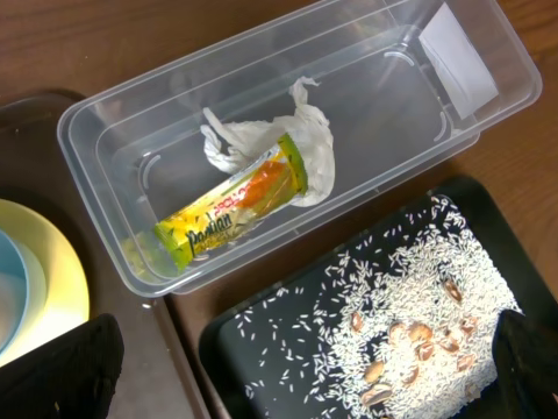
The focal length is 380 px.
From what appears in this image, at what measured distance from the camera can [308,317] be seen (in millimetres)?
326

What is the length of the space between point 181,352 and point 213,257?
8.1 centimetres

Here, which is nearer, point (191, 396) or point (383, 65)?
point (191, 396)

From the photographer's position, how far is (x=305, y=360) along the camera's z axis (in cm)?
32.0

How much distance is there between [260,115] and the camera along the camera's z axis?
35.1 cm

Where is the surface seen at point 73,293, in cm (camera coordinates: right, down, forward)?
(-16.1, 6.6, 30.4)

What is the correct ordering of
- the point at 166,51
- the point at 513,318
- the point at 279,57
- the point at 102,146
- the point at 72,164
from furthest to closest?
the point at 166,51, the point at 279,57, the point at 102,146, the point at 72,164, the point at 513,318

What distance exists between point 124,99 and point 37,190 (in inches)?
5.67

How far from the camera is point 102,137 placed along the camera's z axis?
27.0 centimetres

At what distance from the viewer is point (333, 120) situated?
35.7cm

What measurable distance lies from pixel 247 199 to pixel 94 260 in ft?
0.465

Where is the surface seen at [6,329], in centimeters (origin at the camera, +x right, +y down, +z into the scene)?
(-18.4, 8.1, 26.4)

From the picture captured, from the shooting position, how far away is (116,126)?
0.907 feet

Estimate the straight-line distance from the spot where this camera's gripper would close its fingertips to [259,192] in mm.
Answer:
214

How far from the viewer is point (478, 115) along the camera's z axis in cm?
32.8

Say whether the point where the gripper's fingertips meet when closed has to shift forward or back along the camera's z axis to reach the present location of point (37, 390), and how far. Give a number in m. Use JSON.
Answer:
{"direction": "back", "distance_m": 0.025}

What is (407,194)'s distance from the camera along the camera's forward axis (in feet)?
1.156

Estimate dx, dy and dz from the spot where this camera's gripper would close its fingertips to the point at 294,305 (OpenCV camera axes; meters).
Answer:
(0.009, 0.049, 0.233)

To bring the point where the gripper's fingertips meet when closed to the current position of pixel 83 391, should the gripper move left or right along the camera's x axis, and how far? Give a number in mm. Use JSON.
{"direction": "left", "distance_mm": 48}

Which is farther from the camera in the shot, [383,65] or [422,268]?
[383,65]

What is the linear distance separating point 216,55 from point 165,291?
16.0cm

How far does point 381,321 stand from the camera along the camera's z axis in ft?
1.073

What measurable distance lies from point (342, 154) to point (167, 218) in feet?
0.543

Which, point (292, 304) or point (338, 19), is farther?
point (292, 304)

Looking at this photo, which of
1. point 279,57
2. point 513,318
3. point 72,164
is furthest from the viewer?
point 279,57

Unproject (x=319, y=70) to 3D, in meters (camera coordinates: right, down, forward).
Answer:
(0.038, -0.131, 0.354)
